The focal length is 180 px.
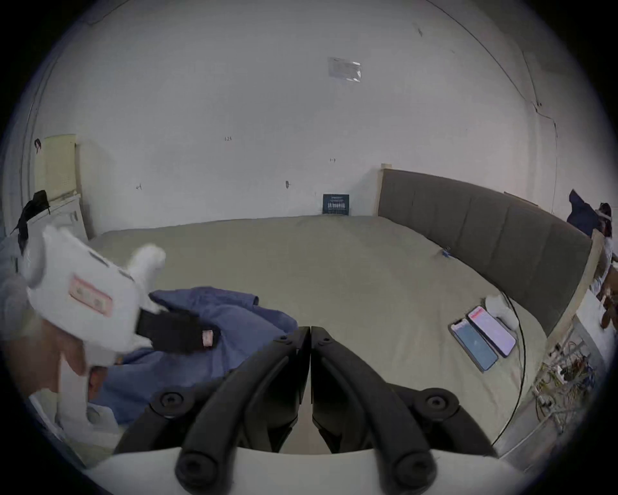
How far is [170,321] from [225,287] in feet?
0.784

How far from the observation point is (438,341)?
273 mm

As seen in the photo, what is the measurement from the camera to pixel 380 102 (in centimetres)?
88.3

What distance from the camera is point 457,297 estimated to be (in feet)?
1.204

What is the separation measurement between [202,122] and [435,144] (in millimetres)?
1627

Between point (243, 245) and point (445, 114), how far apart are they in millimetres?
1792

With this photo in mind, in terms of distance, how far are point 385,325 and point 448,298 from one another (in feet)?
0.698

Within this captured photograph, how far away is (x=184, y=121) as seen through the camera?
27.75 inches

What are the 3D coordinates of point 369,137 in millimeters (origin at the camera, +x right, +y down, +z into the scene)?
(384, -699, 979)

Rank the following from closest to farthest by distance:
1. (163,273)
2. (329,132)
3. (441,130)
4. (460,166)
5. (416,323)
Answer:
(416,323) → (163,273) → (329,132) → (441,130) → (460,166)

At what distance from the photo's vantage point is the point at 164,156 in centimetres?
75.5

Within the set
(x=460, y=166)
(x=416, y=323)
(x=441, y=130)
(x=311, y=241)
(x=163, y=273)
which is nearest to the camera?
(x=416, y=323)

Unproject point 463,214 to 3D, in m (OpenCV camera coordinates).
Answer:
(0.557, -0.121, 0.499)

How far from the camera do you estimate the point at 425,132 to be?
101.8cm

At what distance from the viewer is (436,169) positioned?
1168 mm

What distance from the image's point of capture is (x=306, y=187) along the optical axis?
1.042 meters

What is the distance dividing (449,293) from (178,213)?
1.318 meters

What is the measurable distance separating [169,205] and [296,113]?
0.915 metres

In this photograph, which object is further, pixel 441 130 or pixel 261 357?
pixel 441 130

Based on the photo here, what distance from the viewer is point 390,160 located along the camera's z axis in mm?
1070

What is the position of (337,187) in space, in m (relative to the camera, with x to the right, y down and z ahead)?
(0.176, -0.373, 1.080)

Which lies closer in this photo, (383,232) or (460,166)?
(383,232)
